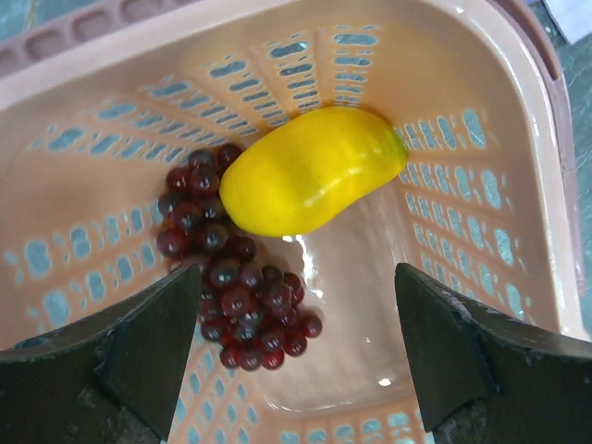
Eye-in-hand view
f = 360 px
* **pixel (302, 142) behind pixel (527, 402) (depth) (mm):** 145
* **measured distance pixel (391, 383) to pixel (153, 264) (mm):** 216
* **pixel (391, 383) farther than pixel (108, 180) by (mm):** 123
